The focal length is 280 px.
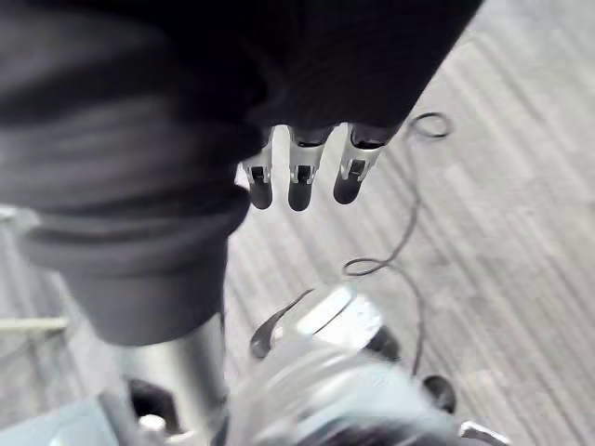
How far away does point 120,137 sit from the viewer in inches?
1.70

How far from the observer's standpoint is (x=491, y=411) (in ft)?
1.55

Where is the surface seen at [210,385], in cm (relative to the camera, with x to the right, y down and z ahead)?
(-2.0, 3.9, 7.3)

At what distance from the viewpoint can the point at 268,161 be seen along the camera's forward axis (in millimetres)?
139

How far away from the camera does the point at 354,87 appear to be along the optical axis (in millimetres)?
71

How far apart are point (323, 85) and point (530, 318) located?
61.1cm

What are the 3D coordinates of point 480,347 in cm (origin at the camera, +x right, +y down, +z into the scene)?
(33.4, 20.0, 49.1)

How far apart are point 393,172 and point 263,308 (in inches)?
15.25

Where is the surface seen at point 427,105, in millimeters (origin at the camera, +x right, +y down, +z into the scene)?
(283, -263, 578)

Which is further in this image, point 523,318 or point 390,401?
point 523,318

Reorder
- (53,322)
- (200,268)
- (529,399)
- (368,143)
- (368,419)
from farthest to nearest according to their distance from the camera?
(53,322), (529,399), (368,419), (368,143), (200,268)

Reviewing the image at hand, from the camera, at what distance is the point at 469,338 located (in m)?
0.50

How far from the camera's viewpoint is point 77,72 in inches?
1.47

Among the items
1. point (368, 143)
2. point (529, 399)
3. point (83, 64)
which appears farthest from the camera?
point (529, 399)

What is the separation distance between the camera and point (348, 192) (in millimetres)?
168

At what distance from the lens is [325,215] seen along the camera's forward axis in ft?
1.93

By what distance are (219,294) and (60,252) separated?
3.2 centimetres

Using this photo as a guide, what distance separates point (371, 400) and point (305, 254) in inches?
14.51

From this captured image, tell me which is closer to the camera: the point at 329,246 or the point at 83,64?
the point at 83,64

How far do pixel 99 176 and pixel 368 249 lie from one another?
1.794 ft

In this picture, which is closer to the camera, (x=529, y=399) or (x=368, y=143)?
(x=368, y=143)

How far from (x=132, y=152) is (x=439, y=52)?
70mm

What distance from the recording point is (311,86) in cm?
6.4
